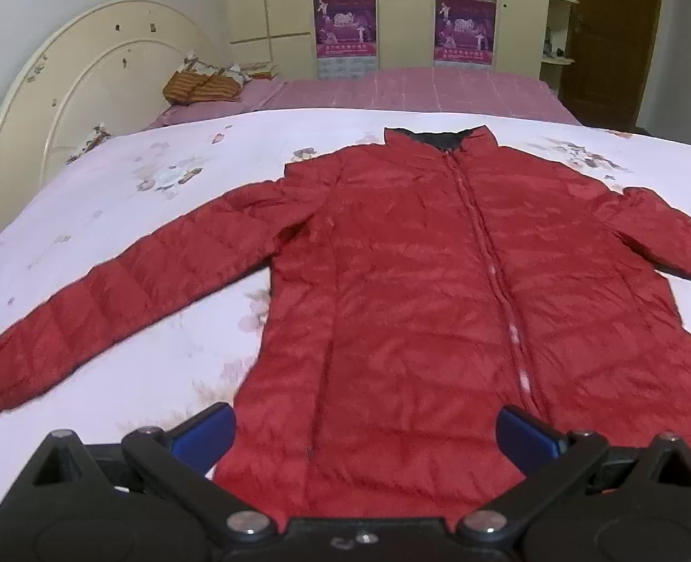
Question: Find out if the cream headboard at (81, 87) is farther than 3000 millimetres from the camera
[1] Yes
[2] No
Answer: 2

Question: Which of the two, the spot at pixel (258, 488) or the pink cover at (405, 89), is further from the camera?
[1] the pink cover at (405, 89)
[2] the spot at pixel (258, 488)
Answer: 1

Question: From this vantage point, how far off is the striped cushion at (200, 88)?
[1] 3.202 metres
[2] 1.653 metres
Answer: 2

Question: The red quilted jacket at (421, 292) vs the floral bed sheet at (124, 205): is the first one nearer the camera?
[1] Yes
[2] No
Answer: 1

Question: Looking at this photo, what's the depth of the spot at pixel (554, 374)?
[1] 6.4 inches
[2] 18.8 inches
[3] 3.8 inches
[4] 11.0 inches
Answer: 4

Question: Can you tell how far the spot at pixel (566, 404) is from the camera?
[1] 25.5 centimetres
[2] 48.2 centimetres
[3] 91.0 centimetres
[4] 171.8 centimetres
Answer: 1

